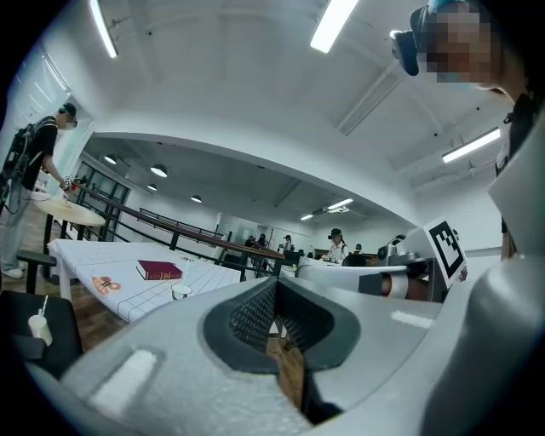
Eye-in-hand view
The depth of the book @ (158, 271) is 0.5 m.
Measured from the camera, the spot at pixel (312, 177) is 1.8 m away.
The distance from the camera to the spot at pixel (244, 234) comes out to 5.6 m.
